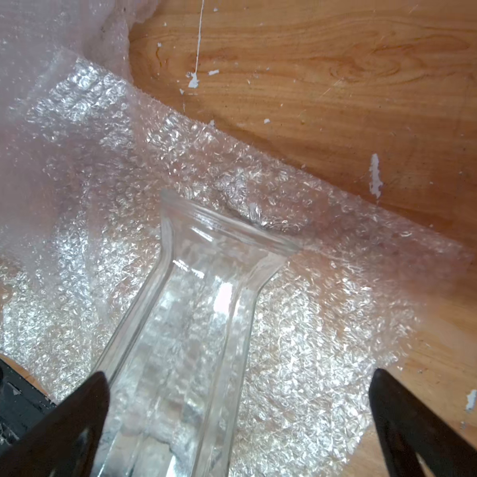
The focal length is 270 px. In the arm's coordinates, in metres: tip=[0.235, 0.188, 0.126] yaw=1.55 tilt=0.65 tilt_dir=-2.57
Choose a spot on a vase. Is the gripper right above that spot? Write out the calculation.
Vase: at (189, 330)
Going straight down, the gripper lands at: (302, 315)
Offset right in the picture ≈ -0.100 m
Offset up in the picture ≈ -0.022 m
Picture right, in the arm's axes = (cos(yaw), sin(yaw)) = (cos(1.55), sin(1.55)) = (0.021, 1.000)
Picture up, in the arm's axes = (-sin(yaw), cos(yaw)) = (-1.000, 0.021)
Move = offset right × picture right + offset up × picture up = -0.100 × (0.021, 1.000) + (-0.022) × (-1.000, 0.021) = (0.020, -0.100) m
Goal = tip + move = (0.235, 0.188) + (0.020, -0.100) = (0.255, 0.088) m
Length of the move = √(0.020² + (-0.100)²) = 0.102 m
Lined up (within 0.02 m)? 0.102 ≥ 0.02, so no
